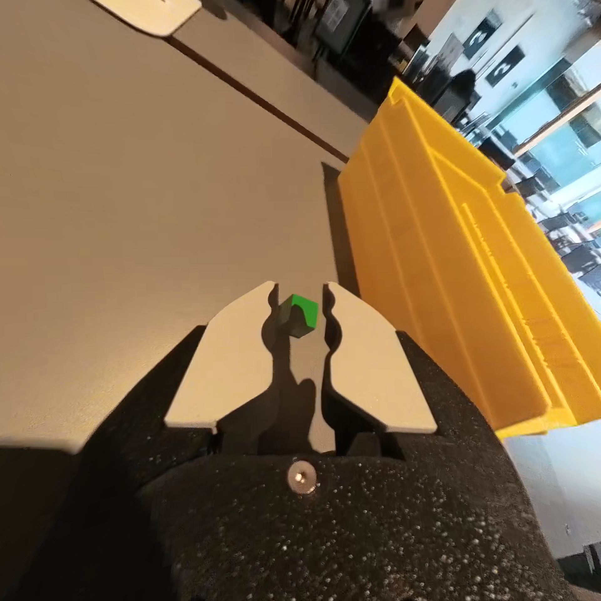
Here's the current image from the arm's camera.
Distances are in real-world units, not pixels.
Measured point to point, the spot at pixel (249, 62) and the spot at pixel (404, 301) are 35.7 centimeters apart.
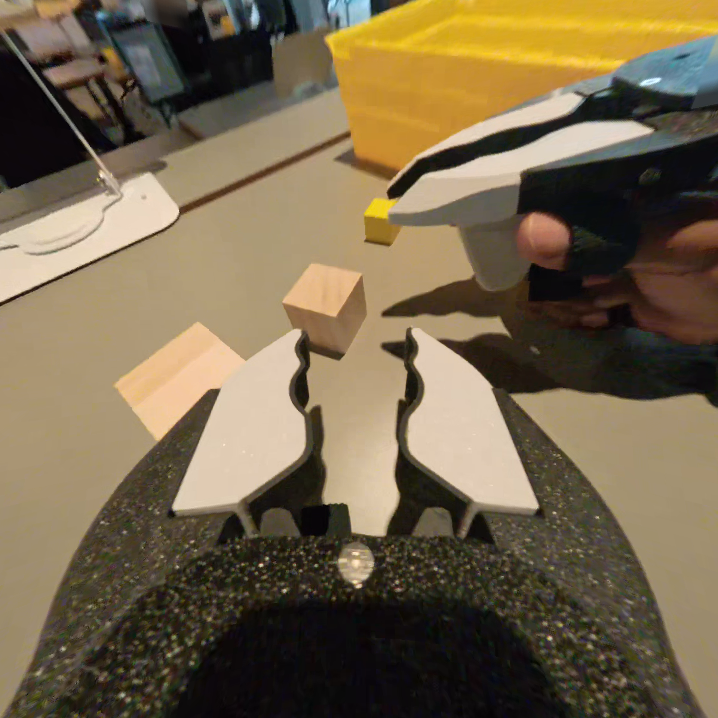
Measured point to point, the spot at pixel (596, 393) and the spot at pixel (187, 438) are 20.4 centimeters apart.
